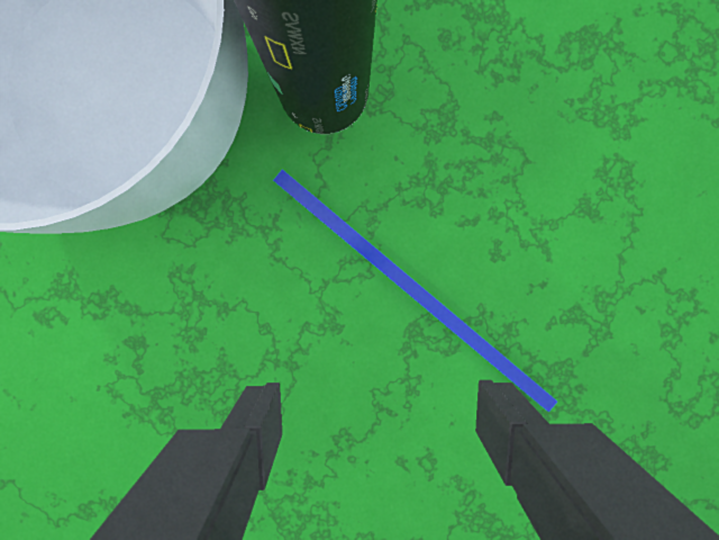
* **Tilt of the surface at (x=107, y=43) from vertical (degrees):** 90
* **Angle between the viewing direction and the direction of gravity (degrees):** 2
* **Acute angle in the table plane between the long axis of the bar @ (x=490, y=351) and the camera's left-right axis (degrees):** 40
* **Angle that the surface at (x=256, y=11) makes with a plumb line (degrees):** 1
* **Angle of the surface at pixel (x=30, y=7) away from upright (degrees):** 35
